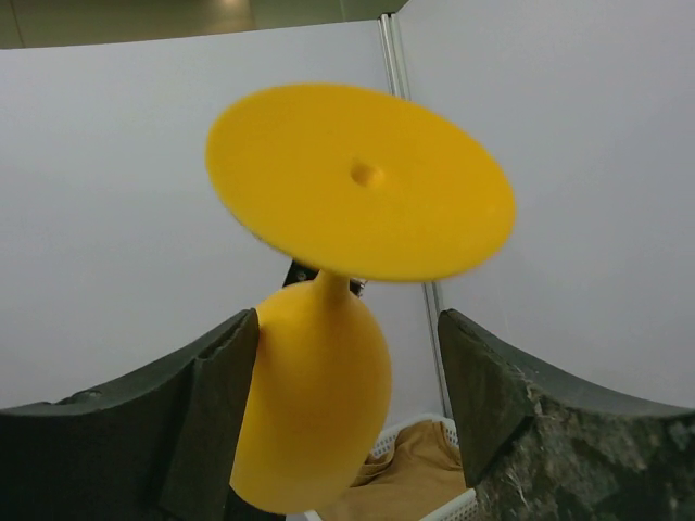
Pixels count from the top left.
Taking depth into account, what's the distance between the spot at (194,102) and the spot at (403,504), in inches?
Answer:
30.6in
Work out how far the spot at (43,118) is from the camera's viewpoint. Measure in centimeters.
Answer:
66.0cm
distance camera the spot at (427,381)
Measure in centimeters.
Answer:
93.7cm
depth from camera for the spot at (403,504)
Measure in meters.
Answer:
0.733m
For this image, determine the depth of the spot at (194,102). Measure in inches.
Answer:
28.2in
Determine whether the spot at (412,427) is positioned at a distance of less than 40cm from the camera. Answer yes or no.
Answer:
No
